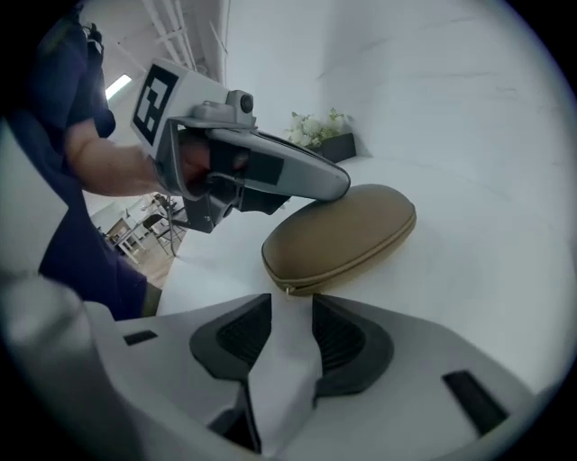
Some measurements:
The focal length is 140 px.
[request] How far is the spot at x=219, y=118 from me, looking through this camera? [centimeters] Leave out the unit.
[reply] 9.6
[request] Give the pixel coordinates of the case. Write "skip" for anything that's not in the picture.
[reply] x=347, y=237
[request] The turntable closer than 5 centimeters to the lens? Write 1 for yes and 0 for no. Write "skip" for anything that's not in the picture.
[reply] skip
[request] Is distance camera to the spot at x=404, y=174 smaller than 10 centimeters? Write 1 for yes and 0 for no.
[reply] 0
